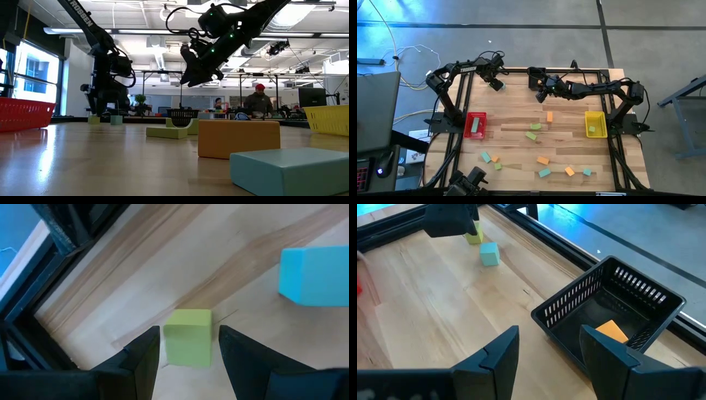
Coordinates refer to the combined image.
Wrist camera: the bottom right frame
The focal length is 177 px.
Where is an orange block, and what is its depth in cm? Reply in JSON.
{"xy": [611, 330], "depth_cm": 21.8}
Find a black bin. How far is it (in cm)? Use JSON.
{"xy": [613, 304], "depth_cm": 27.5}
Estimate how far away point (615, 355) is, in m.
0.066
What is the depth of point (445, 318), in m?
0.273
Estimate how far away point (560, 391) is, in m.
0.209
